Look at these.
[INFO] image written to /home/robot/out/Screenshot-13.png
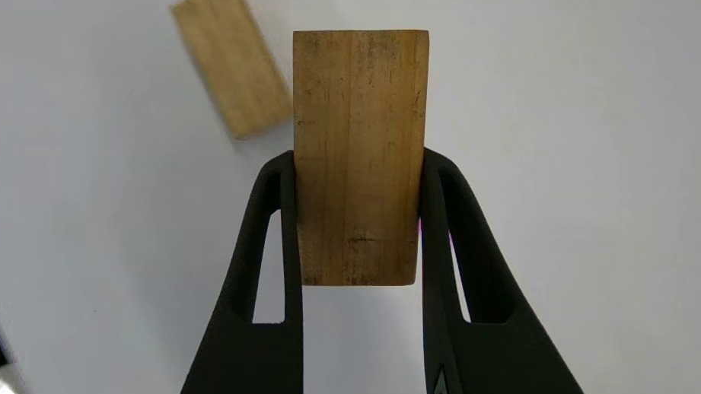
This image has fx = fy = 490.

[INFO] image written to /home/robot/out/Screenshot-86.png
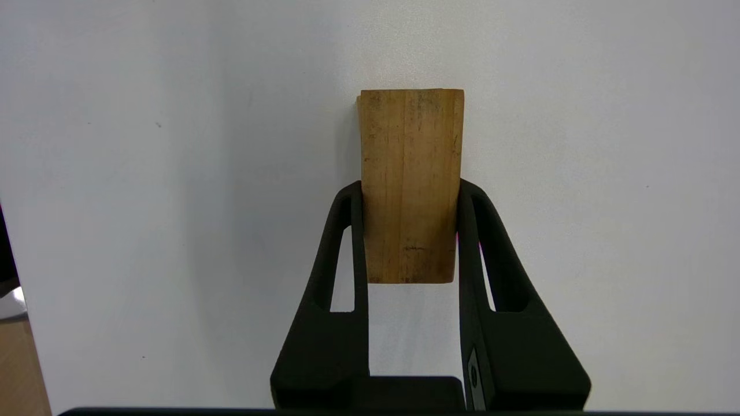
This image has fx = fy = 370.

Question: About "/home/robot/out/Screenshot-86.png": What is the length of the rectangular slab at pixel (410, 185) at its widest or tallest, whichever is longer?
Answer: ~6.0 centimeters

